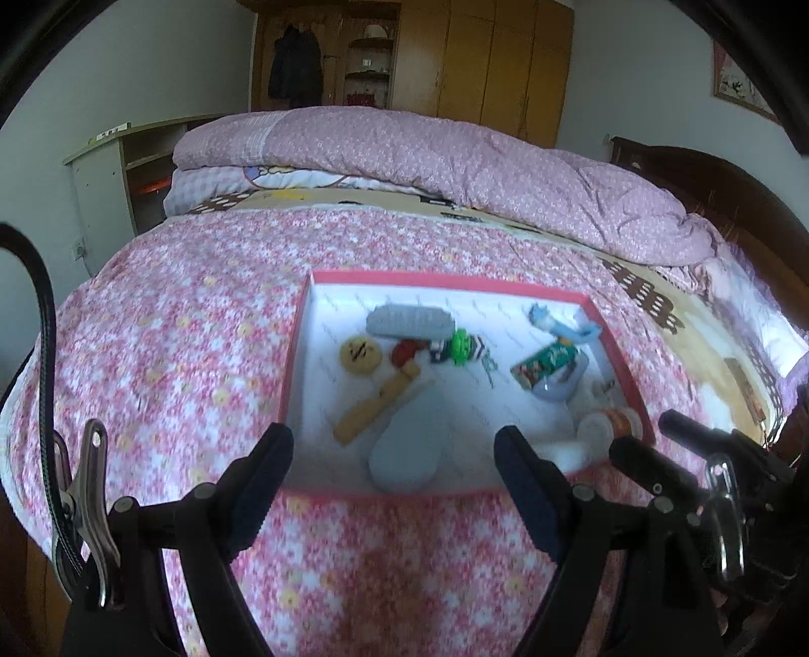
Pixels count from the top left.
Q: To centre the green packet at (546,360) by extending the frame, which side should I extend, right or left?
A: Right.
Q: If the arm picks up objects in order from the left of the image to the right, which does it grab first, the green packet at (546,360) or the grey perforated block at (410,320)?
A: The grey perforated block.
